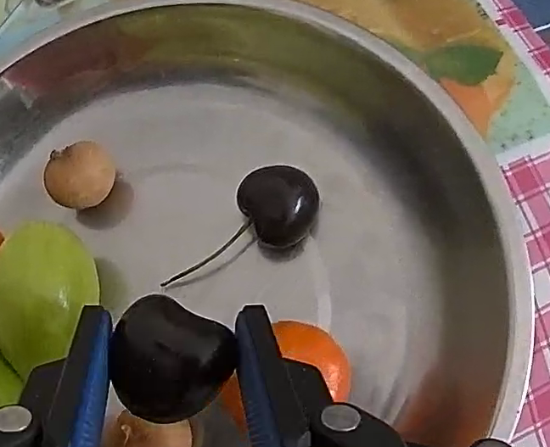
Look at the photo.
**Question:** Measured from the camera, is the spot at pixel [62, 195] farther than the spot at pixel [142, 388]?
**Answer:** Yes.

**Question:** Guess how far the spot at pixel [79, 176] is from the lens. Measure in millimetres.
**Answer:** Roughly 177 millimetres.

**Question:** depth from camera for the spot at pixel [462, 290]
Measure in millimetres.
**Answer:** Roughly 161 millimetres.

